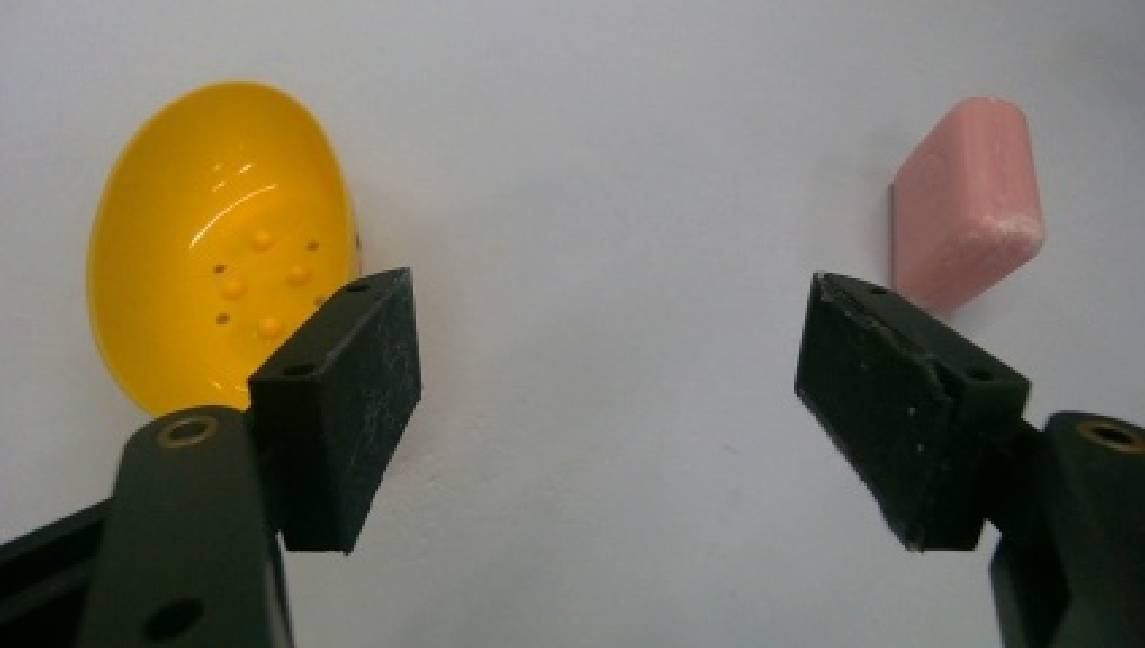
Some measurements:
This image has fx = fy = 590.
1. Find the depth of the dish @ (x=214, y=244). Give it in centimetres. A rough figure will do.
Around 20 cm.
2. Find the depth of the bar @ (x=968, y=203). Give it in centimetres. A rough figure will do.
Around 21 cm.
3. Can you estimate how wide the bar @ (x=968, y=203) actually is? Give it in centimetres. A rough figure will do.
Around 6 cm.
